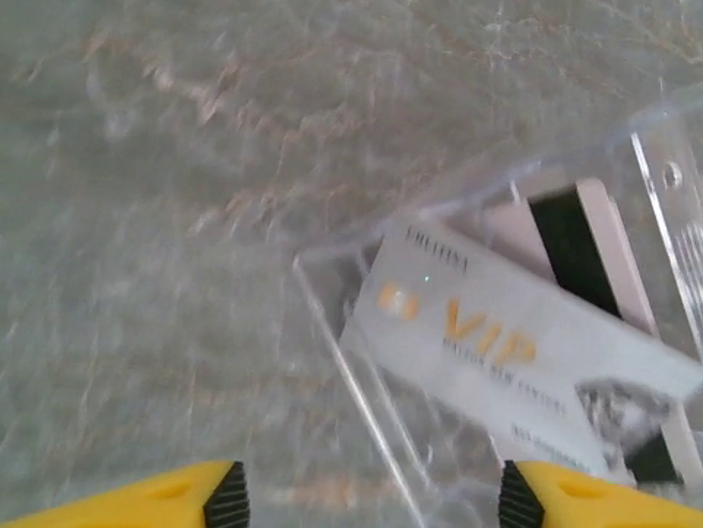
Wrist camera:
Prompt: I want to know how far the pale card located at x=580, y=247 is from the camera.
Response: 14.1 centimeters

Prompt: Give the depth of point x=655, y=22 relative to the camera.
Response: 26.0 centimeters

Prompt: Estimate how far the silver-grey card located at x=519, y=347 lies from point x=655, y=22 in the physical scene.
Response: 19.6 centimeters

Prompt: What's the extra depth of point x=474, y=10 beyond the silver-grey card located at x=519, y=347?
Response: 5.9 centimeters

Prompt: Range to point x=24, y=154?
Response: 14.3 centimeters

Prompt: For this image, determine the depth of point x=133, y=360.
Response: 15.4 centimeters

